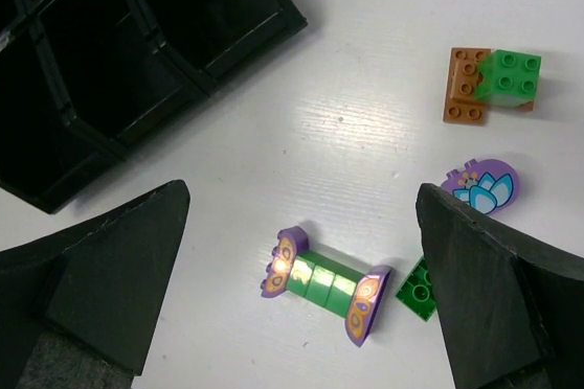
Question: If the gripper were directly over the small green brick located at (420, 289) but should be over the purple-ended green bar located at (324, 282), which way should it shift to correct the error, left or right?
Answer: left

Question: If the gripper must avoid moving toward the small green brick located at (420, 289), should it shift left or right in the camera image?
Answer: left

Question: Which side of the image centre is crowded by the orange plate located at (465, 113), left or right?
Answer: right

